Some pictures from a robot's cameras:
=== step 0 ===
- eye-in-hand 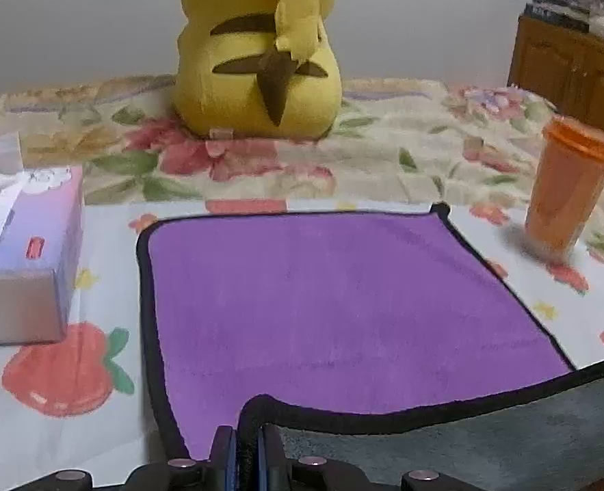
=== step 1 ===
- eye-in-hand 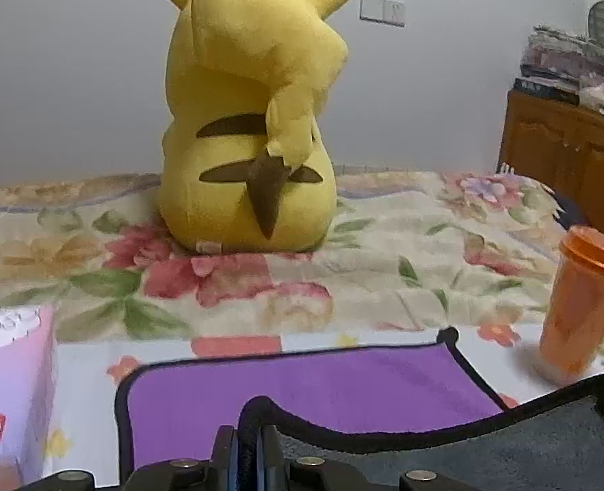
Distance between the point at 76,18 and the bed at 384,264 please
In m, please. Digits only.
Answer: 1.227
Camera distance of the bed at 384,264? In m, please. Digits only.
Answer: 0.650
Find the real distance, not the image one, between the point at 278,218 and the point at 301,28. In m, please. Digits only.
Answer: 0.228
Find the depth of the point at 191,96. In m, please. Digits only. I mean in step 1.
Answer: 0.616
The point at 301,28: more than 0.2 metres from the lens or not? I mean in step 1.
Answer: yes
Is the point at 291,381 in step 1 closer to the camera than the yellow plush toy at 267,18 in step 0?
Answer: yes
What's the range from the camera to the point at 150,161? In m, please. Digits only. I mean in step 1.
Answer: 1.539
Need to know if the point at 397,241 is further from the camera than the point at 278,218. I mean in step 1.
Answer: yes
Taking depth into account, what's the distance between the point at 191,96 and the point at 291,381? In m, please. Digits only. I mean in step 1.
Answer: 0.403
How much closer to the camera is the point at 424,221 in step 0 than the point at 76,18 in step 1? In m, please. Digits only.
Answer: 0.821
